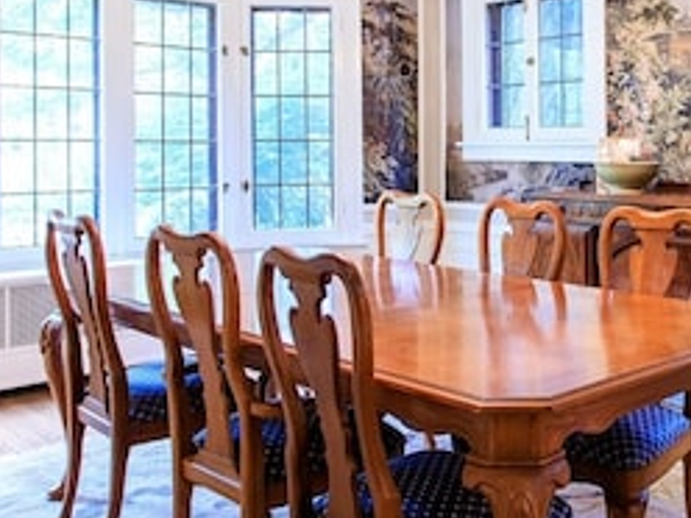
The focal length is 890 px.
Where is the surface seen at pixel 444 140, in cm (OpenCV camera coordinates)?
(66, -78, 581)

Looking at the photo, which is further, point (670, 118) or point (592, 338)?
point (670, 118)

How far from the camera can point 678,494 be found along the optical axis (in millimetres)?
3138

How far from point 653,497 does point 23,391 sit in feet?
10.7

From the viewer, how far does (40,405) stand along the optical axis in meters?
4.76

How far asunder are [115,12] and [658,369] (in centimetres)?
426

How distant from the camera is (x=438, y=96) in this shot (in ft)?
19.0

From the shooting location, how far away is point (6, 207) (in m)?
5.14

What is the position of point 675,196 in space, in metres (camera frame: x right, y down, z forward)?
(1.50, -0.28, 3.85)

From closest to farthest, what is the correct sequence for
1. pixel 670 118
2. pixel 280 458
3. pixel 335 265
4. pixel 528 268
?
pixel 335 265 < pixel 280 458 < pixel 528 268 < pixel 670 118

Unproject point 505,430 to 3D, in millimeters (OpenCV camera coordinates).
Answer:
(302, 315, 1664)

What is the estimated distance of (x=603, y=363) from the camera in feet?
6.20

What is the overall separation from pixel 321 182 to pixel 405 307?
10.5 ft

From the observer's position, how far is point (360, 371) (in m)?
1.81

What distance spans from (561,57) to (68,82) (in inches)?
109

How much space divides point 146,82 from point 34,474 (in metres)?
2.50

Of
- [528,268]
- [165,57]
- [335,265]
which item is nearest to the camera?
[335,265]

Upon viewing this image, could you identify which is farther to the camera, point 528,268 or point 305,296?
point 528,268

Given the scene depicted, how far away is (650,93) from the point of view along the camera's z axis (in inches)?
176

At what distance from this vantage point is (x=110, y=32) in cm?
527

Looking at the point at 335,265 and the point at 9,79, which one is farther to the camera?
the point at 9,79

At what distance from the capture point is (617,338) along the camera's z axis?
2108 millimetres

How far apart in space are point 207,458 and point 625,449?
3.61 ft
